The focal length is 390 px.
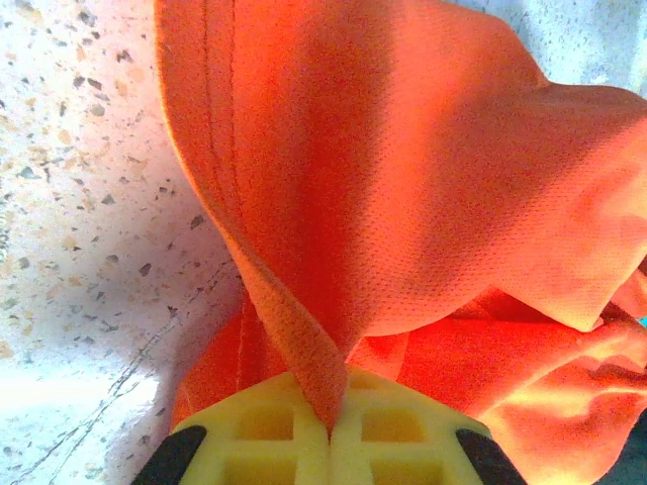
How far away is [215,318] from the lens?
12.3 cm

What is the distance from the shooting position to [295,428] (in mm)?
63

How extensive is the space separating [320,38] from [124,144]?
0.07 m

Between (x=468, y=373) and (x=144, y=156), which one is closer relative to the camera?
(x=144, y=156)

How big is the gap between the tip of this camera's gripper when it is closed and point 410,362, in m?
0.07

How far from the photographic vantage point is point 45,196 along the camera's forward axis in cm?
8.7

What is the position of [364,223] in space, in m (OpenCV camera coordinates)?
(0.012, -0.005, 0.114)

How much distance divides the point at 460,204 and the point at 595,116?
0.199ft

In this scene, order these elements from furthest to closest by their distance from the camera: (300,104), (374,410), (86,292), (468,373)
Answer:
(468,373) → (300,104) → (86,292) → (374,410)

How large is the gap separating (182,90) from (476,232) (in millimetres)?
92

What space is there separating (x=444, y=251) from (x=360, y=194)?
0.03 metres

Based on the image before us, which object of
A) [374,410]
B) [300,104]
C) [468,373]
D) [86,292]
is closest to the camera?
[374,410]

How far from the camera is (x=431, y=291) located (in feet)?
0.37

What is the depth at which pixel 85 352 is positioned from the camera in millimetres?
100

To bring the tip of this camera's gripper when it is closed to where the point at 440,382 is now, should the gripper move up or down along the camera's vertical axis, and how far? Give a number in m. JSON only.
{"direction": "down", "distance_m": 0.021}

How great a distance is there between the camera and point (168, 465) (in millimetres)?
54

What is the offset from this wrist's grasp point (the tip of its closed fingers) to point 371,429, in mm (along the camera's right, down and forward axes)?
(7, -1, -24)

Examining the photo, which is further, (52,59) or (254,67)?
(254,67)

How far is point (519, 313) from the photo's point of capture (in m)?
0.17

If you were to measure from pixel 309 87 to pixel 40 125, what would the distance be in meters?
0.07

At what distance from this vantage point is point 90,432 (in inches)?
4.16

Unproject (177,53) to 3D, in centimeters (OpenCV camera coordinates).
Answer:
(-3.6, -4.6, 9.5)

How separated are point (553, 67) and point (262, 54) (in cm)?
20.1

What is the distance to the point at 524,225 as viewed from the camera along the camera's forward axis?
12.4cm

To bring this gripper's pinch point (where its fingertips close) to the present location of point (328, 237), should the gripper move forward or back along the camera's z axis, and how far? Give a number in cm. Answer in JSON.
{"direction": "forward", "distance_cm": 2.3}

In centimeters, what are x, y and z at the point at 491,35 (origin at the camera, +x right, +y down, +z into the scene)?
(6.7, -8.2, 15.6)

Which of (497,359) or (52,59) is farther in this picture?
(497,359)
